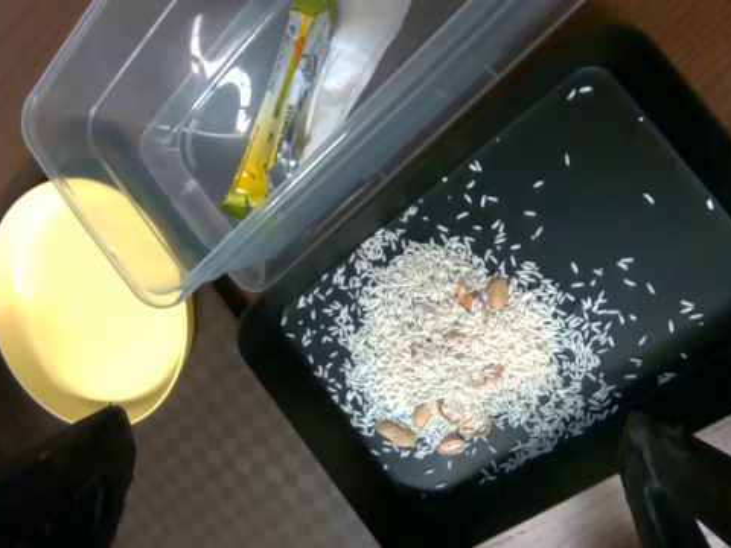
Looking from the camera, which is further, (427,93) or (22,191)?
(22,191)

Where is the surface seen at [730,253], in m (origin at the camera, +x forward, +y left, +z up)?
(0.250, -0.187, 0.011)

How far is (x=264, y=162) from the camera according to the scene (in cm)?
27.6

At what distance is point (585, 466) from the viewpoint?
278 millimetres

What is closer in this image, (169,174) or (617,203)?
(617,203)

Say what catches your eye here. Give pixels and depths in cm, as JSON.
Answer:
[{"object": "wrapper", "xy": [280, 105], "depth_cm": 27.5}, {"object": "black tray", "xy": [711, 198], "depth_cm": 24.8}]

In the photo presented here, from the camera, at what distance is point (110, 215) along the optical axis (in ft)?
0.857

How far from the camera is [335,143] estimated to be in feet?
0.710

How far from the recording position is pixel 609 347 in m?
0.273

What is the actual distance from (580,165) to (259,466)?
28.9cm

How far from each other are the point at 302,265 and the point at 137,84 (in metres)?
0.142

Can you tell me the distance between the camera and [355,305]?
1.036 feet

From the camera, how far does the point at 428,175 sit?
29.0 centimetres

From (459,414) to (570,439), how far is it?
65mm

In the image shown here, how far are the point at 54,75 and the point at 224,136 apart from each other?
10.5 cm

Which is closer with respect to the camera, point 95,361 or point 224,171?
point 224,171

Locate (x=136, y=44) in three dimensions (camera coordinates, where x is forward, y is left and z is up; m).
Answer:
(0.255, 0.119, 0.119)

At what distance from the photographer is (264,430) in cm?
34.8
